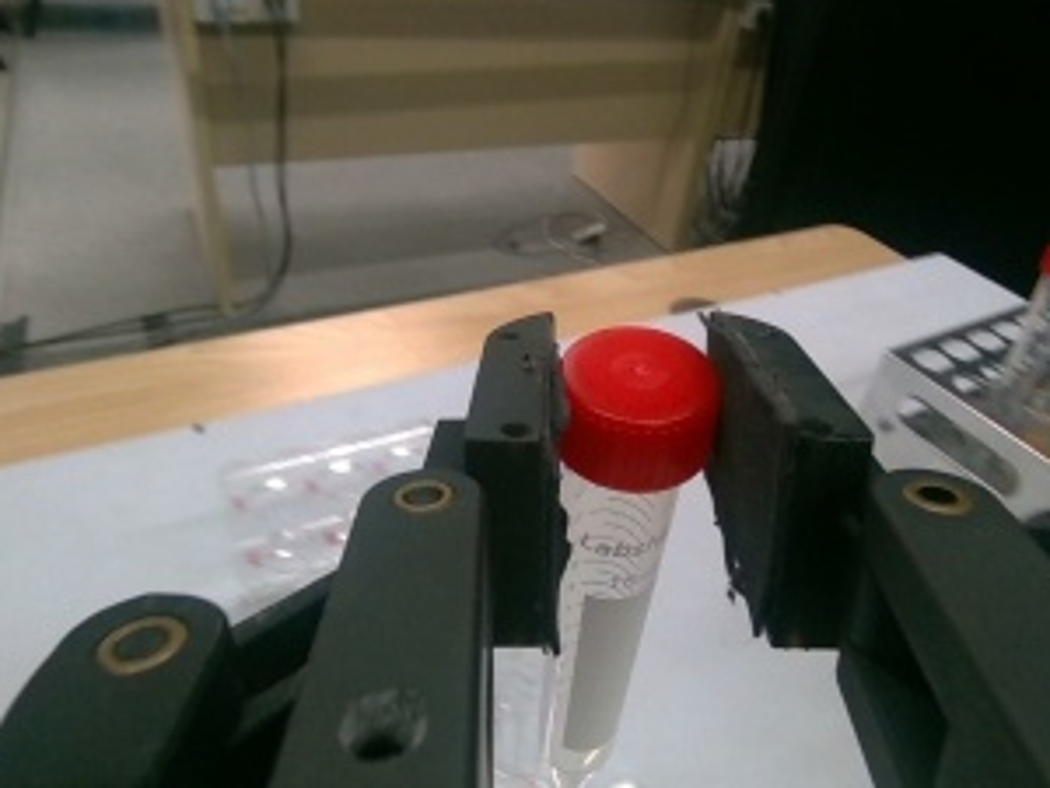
Query: How wide must the gripper open to fit around the red cap at [638, 376]? Reply in plain English.
Result: Roughly 19 millimetres.
Query: What's the depth to the red cap at [638, 376]? Reply in plain English.
Result: The camera is 101 millimetres from the red cap at [638, 376].
